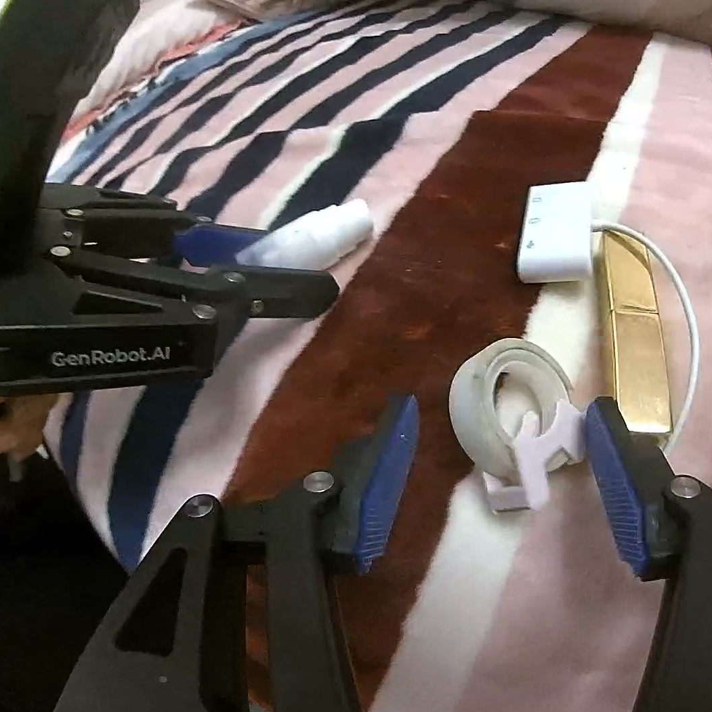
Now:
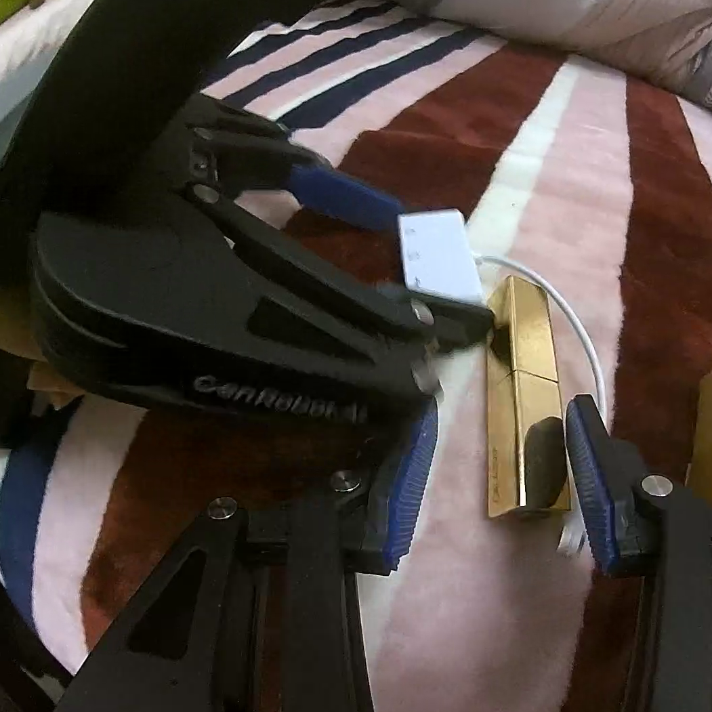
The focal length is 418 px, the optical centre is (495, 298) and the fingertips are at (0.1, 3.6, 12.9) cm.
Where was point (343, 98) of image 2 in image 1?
[449, 86]
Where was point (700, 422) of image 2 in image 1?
out of view
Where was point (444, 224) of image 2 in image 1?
[569, 192]
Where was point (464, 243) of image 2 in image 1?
[586, 207]
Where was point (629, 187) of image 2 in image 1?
out of view
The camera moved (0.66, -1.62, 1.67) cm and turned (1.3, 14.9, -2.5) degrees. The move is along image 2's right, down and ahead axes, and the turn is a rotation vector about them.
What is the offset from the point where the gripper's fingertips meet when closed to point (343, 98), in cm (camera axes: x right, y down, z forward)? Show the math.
Match in image 1: (449, 86)
Lens distortion: too large to triangulate
Depth ≈ 24.8 cm
Right of the camera ≈ -10.4 cm
Down from the camera ≈ -13.7 cm
Offset = (right, down, depth) - fingertips = (-10.4, -13.7, 24.8) - (0.1, 3.6, 12.9) = (-10.5, -17.3, 11.9) cm
Between the fingers? no
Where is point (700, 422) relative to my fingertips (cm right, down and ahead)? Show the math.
Match in image 1: out of view, so can't triangulate
Depth ≈ 14.0 cm
Right of the camera ≈ 7.8 cm
Down from the camera ≈ 4.7 cm
Offset = (right, down, depth) - fingertips = (7.8, 4.7, 14.0) - (0.1, 3.6, 12.9) = (7.7, 1.1, 1.1) cm
Between the fingers? no
